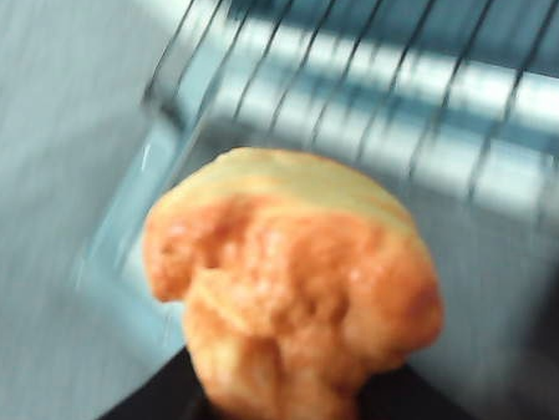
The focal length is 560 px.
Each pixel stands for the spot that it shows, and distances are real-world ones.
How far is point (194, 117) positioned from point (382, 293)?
0.316 metres

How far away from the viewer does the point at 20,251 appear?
16.68 inches

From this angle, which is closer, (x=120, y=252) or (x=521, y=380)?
(x=521, y=380)

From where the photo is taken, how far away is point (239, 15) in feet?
1.025

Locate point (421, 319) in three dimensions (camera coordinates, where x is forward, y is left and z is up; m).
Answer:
(0.083, -0.021, -0.016)

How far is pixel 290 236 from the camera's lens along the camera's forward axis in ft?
0.266

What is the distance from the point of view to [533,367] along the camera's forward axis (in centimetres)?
23.1

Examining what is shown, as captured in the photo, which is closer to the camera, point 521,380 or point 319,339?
point 319,339

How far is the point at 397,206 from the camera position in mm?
99

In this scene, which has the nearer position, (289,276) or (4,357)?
(289,276)

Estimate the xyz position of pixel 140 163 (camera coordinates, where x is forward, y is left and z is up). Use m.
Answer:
(0.391, 0.097, 0.032)

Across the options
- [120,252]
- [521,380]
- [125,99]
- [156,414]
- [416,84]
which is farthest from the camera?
[125,99]

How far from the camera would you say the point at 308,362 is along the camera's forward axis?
0.080 meters

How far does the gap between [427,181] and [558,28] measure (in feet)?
0.293

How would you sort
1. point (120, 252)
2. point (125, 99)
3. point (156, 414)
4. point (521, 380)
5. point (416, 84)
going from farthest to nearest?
point (125, 99), point (120, 252), point (416, 84), point (521, 380), point (156, 414)

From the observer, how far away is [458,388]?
243mm

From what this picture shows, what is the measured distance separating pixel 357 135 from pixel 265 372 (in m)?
0.242

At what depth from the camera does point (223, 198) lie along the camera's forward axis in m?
0.086

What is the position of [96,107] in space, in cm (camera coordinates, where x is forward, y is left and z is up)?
(43.9, 14.3, 8.0)

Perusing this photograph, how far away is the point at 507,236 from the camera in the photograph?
0.253 m

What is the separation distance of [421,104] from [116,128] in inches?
9.13

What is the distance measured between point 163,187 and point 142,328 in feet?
0.300

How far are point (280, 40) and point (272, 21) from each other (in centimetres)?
1.8
